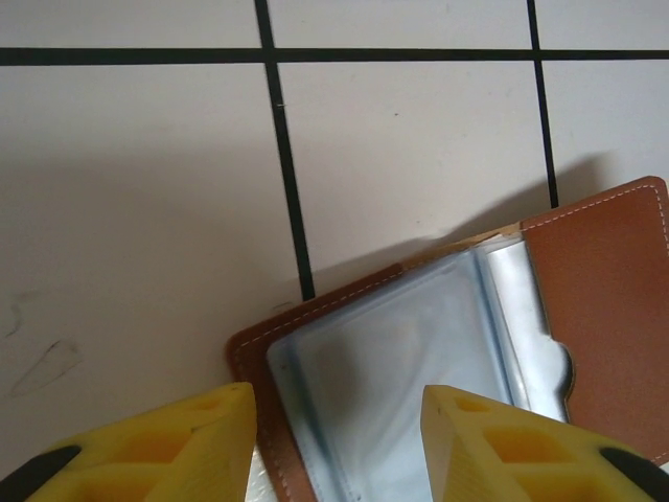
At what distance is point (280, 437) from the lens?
0.353 feet

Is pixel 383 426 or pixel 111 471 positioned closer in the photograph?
pixel 111 471

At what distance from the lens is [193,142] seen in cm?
10.6

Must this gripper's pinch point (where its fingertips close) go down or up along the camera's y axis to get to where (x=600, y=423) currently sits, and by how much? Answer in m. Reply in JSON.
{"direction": "down", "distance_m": 0.026}

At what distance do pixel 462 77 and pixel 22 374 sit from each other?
149 mm

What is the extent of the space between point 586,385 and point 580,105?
104mm

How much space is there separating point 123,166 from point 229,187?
0.026 meters

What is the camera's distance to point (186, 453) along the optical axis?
0.204 feet

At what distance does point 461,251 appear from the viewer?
0.130 m

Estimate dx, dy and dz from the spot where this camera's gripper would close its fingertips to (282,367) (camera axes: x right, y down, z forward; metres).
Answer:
(-0.014, -0.005, 0.012)

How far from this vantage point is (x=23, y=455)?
9.3 centimetres

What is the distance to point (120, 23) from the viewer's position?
99 mm

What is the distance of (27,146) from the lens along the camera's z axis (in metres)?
0.093

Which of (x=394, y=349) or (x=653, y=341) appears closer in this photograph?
(x=394, y=349)

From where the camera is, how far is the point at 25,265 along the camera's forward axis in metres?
0.093

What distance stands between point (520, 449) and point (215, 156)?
0.094 m

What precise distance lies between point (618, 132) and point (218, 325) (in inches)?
6.70

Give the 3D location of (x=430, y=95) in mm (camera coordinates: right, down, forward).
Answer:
(31, -51, 132)

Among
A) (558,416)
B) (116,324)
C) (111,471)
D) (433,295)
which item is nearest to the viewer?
(111,471)

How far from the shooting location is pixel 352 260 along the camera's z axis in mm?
123

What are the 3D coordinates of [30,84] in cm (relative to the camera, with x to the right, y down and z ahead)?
(-6.8, -3.8, 9.3)

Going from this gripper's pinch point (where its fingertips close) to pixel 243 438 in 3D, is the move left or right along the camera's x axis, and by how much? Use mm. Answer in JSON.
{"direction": "left", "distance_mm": 19}

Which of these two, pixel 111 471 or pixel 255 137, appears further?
pixel 255 137

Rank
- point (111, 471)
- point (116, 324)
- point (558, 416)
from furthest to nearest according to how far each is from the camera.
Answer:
point (558, 416) → point (116, 324) → point (111, 471)

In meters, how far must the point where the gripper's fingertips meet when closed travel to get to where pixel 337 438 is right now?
0.023

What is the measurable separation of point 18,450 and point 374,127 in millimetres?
122

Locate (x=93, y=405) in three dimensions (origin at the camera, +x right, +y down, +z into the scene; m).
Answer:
(-0.057, 0.036, 0.098)
